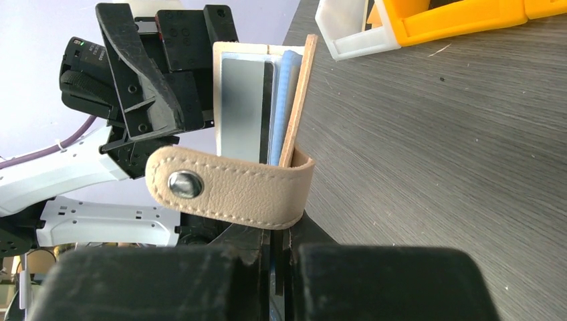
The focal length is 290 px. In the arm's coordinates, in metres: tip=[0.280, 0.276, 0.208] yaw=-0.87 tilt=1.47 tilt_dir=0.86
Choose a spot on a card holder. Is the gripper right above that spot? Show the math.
Card holder: pixel (247, 193)
Spot straight below the gripper: (471, 241)
Gap right in the picture ≈ 0.045 m (measured parallel to the ground, though from here the point appears left of the landing spot)
Gap up in the picture ≈ -0.024 m (measured parallel to the ground, though from here the point appears above the landing spot)
Picture right, in the arm's axes = (cos(yaw), sin(yaw)) = (cos(-0.87), sin(-0.87)) = (0.645, -0.764)
Picture up, in the arm's axes = (-sin(yaw), cos(yaw)) = (0.764, 0.645)
Move = gap right · picture right + gap up · picture up = 0.045 · (0.645, -0.764) + (-0.024) · (0.764, 0.645) = (0.011, -0.050) m
Goal = tip + move = (0.280, 0.276) + (0.011, -0.050) = (0.291, 0.226) m
Distance to move = √(0.011² + (-0.050)²) = 0.051 m
Lined up (within 0.02 m)? 0.051 ≥ 0.02, so no
